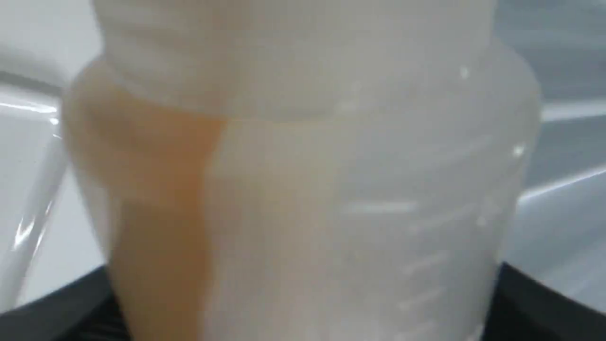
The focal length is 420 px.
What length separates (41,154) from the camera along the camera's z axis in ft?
0.98

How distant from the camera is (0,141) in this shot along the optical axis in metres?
0.27

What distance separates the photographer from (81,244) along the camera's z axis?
0.38 metres

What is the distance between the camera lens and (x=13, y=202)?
0.961ft

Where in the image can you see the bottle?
(303, 189)

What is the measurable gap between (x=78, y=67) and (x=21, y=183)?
3.51 inches

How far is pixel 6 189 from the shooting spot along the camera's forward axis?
0.934ft

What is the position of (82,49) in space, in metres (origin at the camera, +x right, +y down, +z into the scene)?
(-0.153, -0.077, 0.295)

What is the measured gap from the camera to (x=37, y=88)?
0.28 m

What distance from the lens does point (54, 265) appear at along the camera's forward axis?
358 mm

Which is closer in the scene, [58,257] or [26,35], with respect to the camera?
[26,35]

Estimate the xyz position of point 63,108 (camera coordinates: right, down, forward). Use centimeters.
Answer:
(-16.6, -3.6, 29.5)

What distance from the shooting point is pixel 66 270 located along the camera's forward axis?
1.229 feet

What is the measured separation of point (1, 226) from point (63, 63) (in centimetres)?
11.9

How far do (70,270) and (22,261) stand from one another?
6.2 cm

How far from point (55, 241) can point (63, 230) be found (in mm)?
10
